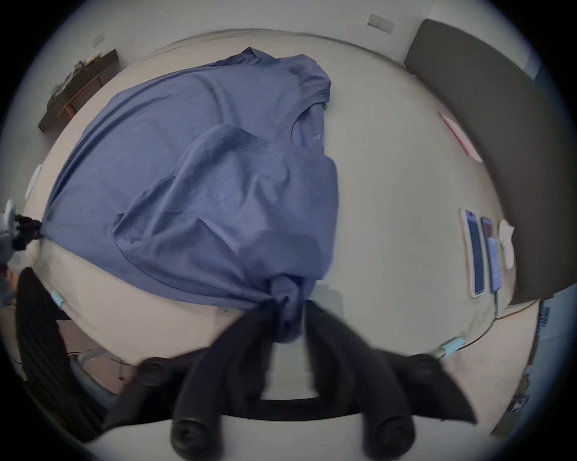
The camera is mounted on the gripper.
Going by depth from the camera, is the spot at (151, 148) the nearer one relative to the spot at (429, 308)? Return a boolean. False
